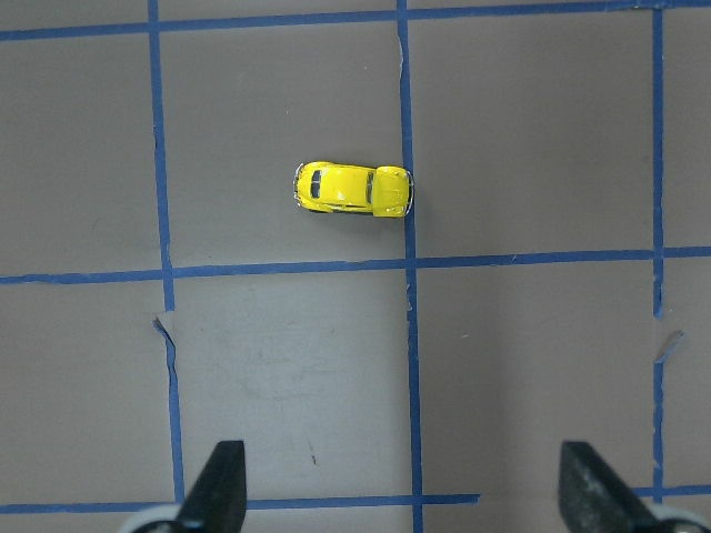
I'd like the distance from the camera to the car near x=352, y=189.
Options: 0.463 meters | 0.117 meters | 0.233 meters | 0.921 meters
0.463 meters
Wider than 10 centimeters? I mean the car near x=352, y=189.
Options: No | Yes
No
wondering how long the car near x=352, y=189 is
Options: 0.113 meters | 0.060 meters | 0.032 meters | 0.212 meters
0.113 meters
